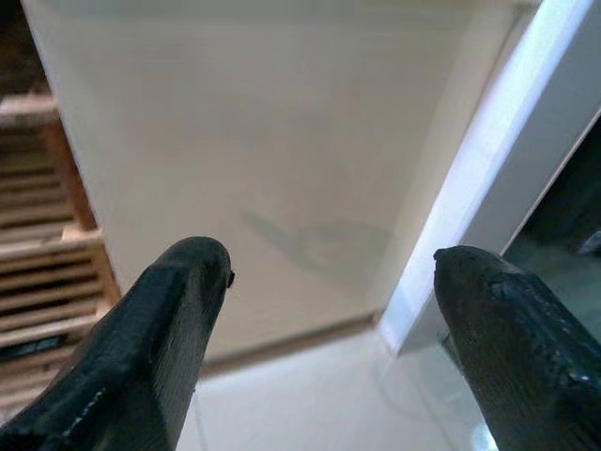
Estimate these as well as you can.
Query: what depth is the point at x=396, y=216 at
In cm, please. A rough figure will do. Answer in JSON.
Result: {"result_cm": 70}
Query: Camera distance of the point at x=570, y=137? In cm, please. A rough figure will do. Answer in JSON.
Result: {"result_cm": 58}
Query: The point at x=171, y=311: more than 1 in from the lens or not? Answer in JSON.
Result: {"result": true}
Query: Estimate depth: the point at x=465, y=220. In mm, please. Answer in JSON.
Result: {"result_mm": 639}
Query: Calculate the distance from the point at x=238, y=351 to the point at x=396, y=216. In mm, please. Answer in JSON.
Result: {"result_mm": 449}
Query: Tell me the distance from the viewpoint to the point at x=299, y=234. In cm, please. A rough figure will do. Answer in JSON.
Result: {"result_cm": 63}
